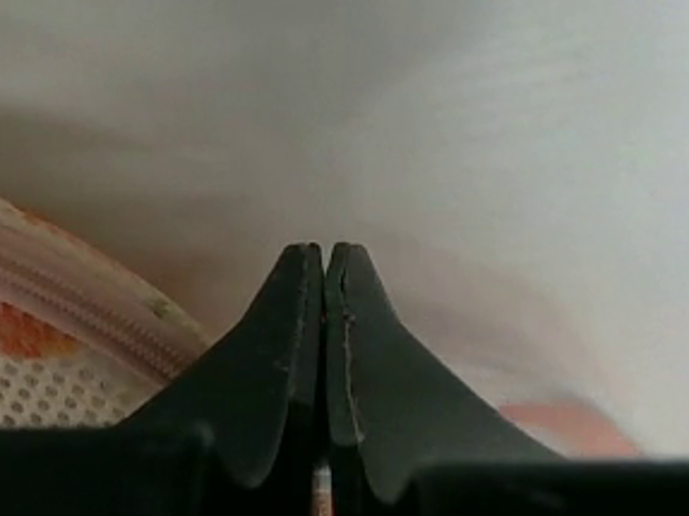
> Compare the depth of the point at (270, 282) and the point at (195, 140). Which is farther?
The point at (195, 140) is the more distant one.
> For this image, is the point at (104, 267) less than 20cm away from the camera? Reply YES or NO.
YES
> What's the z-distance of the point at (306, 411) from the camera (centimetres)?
Depth: 8.6cm.
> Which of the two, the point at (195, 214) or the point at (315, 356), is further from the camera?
The point at (195, 214) sits farther back.
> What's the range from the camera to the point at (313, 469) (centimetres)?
Its depth is about 8.4cm.
